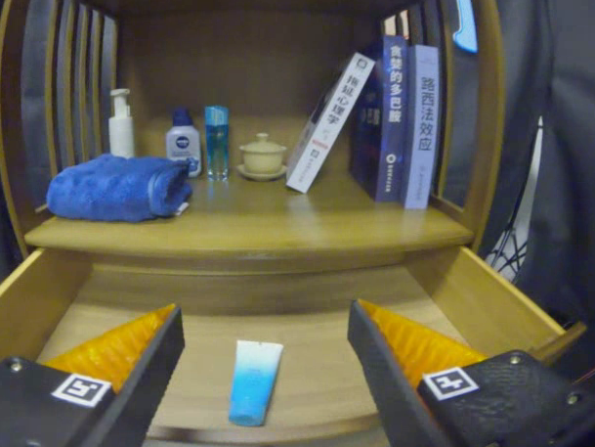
- Which is closer: the blue towel at 119,188, the pulled-out drawer at 11,312?
- Should be the pulled-out drawer.
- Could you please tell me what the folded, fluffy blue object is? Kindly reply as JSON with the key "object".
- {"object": "towel"}
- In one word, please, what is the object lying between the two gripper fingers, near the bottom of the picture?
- Tube
- Can you tell me whether pixel 516,280 or pixel 186,236 is closer to the camera?
- Pixel 186,236 is closer.
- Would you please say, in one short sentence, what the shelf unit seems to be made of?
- It seems to be made of wood.
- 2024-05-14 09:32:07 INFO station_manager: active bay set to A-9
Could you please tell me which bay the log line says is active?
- Bay A-9
- The blue towel at 119,188 from the pulled-out drawer at 11,312, distance, in m?
- 0.206 m or so.
